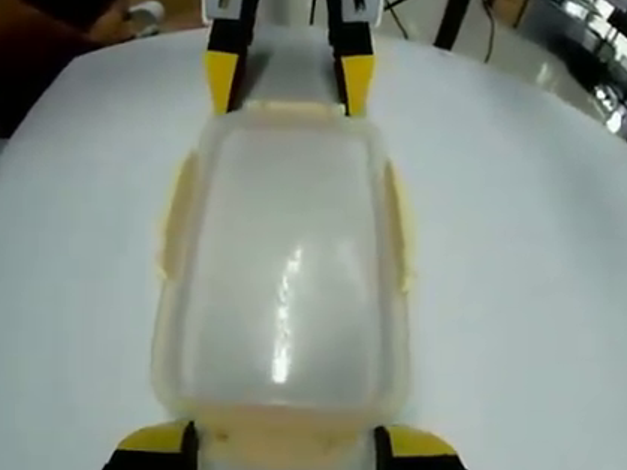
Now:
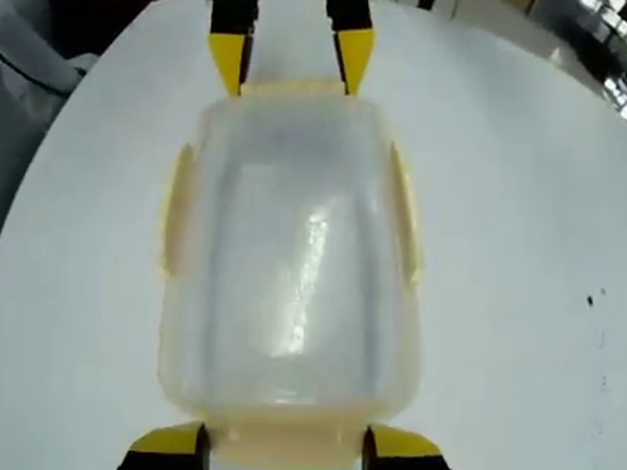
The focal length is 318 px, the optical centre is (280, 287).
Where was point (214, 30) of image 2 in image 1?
moved
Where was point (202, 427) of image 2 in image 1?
on the gripper
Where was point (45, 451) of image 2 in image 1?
out of view
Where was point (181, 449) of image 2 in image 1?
on the gripper
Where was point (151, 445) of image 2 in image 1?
on the gripper
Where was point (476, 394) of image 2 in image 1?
out of view
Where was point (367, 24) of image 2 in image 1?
moved
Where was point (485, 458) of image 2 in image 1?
out of view
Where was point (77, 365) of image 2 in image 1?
out of view
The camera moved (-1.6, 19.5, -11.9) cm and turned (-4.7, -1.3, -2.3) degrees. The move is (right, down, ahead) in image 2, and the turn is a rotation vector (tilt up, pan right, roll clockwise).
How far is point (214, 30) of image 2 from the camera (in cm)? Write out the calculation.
Match in image 1: it moved, so can't triangulate
Estimated depth ≈ 13.2 cm
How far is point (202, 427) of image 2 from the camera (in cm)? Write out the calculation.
Match in image 1: it moves with the camera, so can't triangulate
Estimated depth ≈ 10.7 cm
